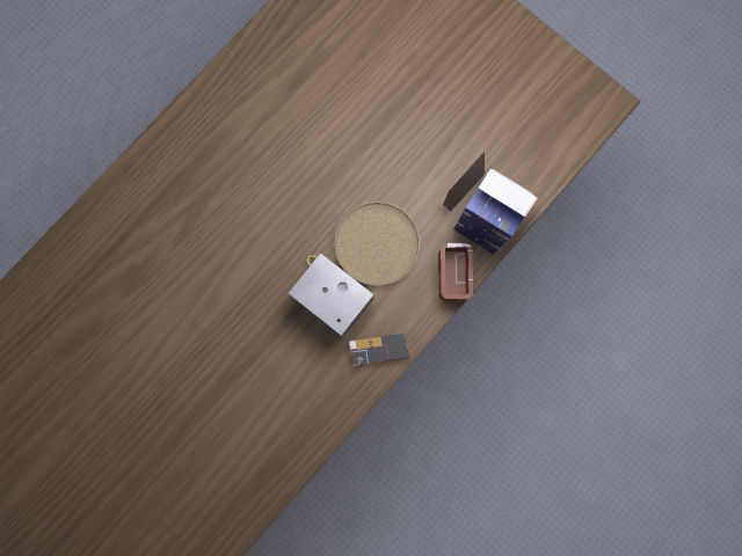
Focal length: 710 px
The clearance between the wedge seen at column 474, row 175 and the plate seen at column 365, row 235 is 0.055 m.
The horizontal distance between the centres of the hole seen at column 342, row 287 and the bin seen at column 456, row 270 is 0.170 m.
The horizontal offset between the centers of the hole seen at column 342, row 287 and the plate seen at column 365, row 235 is 0.090 m.
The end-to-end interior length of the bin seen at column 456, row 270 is 0.070 m.
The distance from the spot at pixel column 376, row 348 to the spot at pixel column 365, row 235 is 0.174 m.
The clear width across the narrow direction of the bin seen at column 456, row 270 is 0.034 m.
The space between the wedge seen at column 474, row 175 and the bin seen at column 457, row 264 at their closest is 0.057 m.
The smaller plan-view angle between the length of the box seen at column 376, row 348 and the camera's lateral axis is 8 deg.
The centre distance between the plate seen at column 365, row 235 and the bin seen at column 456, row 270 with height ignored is 0.127 m.
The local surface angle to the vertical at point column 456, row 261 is 90 deg.
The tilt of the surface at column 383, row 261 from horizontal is 0 deg.
